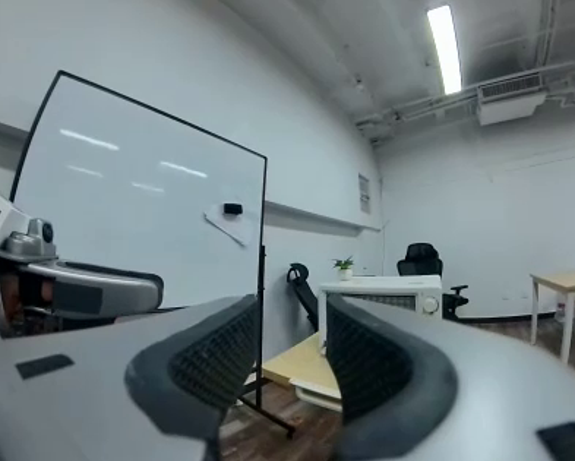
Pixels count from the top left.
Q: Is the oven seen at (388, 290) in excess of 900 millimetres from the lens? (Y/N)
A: N
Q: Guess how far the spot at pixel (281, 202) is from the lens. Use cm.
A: 166.8 centimetres
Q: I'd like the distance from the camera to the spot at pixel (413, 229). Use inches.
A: 124.1 inches
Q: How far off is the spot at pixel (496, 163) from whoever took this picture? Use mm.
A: 2300 millimetres
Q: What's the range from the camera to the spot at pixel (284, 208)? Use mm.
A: 1790 millimetres
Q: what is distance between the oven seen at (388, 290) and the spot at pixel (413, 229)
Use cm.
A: 297.1 centimetres
